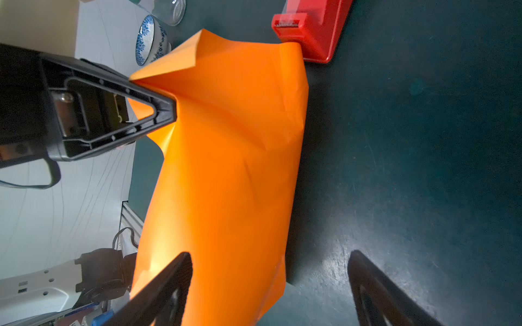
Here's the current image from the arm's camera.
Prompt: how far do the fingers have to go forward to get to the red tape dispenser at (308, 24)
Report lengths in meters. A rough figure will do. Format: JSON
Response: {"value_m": 0.16}

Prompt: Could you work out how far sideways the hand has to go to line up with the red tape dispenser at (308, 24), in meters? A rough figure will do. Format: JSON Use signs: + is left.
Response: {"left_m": -0.04}

